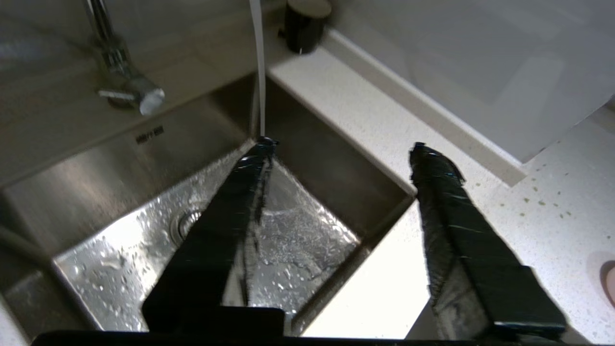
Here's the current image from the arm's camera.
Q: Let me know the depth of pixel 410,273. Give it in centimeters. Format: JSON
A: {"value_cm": 44.4}
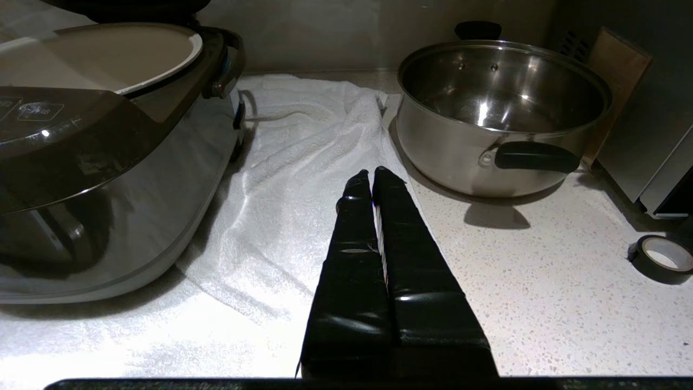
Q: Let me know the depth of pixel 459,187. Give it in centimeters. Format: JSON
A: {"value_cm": 42.7}
